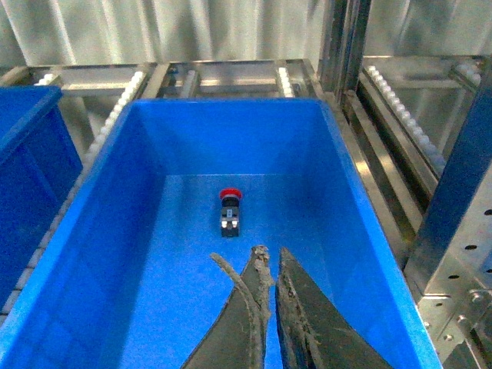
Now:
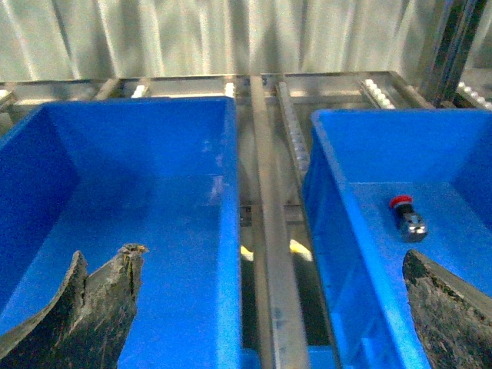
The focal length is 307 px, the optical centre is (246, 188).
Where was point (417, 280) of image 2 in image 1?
on the gripper
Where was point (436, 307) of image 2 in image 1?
on the gripper
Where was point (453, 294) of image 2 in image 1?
on the gripper
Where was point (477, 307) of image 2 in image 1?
on the gripper
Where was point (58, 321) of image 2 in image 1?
on the gripper
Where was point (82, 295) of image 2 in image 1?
on the gripper
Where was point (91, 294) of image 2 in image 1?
on the gripper
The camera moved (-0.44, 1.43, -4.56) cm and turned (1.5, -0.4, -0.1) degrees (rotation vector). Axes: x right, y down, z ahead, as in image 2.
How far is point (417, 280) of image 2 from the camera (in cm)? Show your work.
In image 1: it moves with the camera, so can't triangulate
Estimated depth ≈ 9.1 cm
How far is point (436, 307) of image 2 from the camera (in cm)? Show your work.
In image 1: it moves with the camera, so can't triangulate
Estimated depth ≈ 8.3 cm
